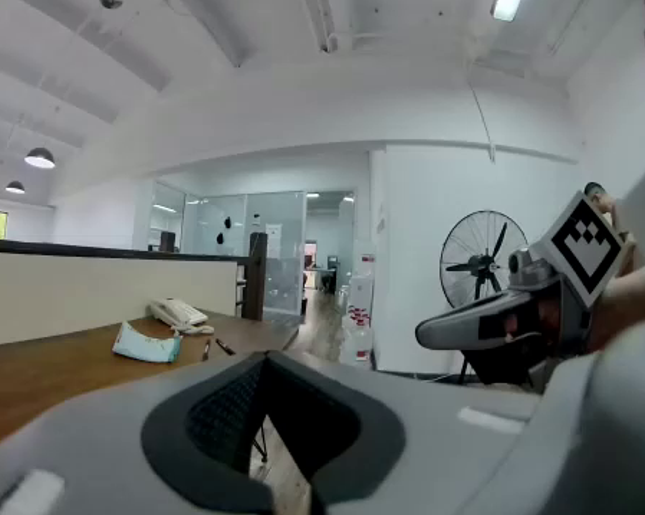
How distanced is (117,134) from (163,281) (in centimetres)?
418.0

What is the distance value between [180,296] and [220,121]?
7.794ft

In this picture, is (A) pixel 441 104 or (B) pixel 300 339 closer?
(A) pixel 441 104

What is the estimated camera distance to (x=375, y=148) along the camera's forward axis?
2119mm

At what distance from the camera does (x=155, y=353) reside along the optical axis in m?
0.434

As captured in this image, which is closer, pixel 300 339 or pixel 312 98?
pixel 312 98

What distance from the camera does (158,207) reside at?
10.916ft

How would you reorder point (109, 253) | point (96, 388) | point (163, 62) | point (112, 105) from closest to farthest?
1. point (96, 388)
2. point (109, 253)
3. point (163, 62)
4. point (112, 105)

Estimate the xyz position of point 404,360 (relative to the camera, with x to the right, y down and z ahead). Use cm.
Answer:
(74.3, 89.5, 184.2)

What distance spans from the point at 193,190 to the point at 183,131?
2022 millimetres

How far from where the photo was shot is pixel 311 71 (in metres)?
2.100

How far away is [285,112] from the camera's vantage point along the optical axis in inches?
82.33

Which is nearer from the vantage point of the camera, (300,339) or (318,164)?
(300,339)

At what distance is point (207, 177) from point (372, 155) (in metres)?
3.353

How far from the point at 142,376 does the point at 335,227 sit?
4.206 m

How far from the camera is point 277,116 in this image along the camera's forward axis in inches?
82.68

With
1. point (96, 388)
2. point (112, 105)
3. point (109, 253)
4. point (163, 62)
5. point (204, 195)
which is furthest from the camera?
point (204, 195)

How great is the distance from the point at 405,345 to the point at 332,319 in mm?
2303

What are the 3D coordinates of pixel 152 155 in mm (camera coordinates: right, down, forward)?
(-2420, -1534, 2349)

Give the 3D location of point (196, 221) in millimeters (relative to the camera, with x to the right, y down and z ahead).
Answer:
(-2771, -802, 4204)

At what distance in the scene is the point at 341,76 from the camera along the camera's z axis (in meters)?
2.044

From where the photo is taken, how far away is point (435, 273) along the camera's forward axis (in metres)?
1.848

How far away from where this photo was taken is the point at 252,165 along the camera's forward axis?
399.0 centimetres
